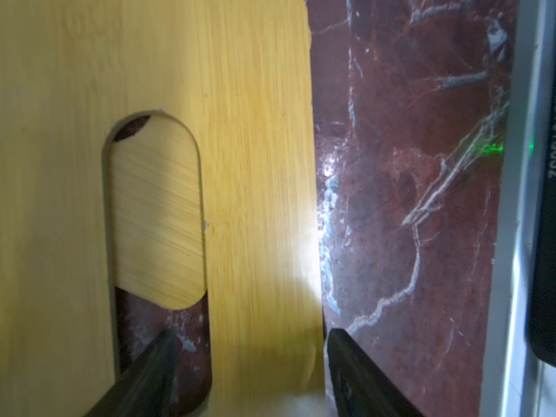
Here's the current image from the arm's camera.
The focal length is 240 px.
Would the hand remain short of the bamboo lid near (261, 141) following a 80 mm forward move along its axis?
No
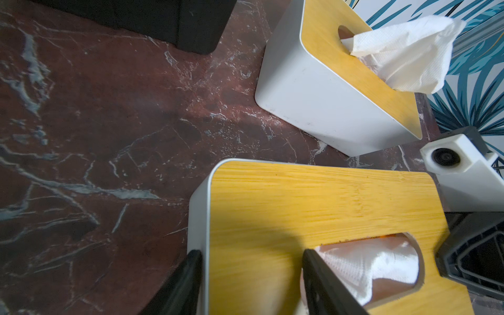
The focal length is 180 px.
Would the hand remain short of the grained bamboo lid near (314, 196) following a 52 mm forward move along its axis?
No
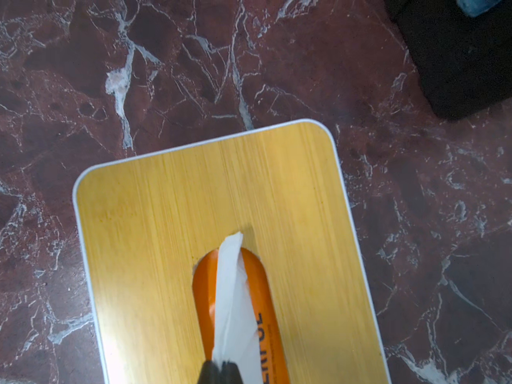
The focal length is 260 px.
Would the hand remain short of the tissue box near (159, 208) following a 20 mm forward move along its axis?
Yes
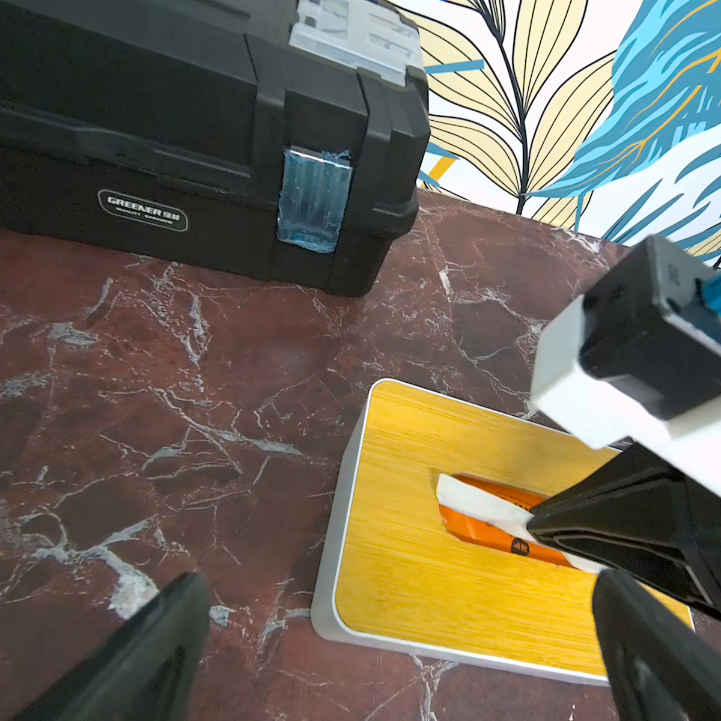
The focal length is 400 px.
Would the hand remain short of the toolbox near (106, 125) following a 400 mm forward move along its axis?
No
